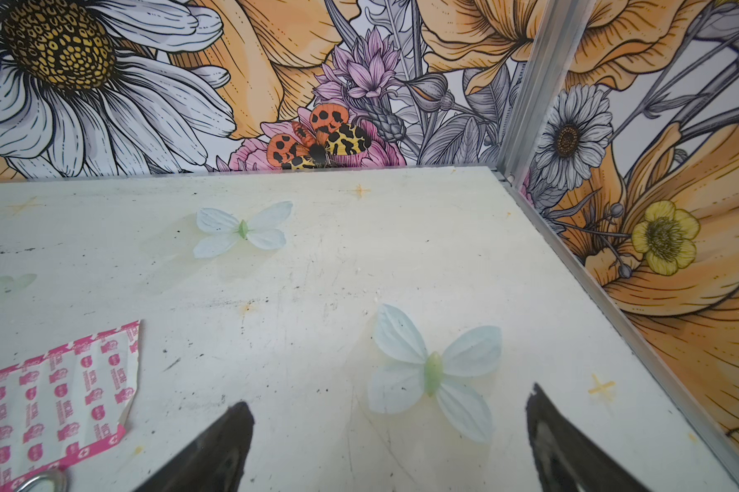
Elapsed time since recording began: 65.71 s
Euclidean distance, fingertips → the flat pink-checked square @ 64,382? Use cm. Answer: 23.7 centimeters
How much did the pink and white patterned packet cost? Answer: I can't tell what the packet cost from this photo.
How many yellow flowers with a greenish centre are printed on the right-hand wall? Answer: There is one yellow flower with a greenish centre on the right-hand wall.
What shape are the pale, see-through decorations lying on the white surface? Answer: Winged, like butterflies
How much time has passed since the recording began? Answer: 65.71 seconds have passed since the recording began.
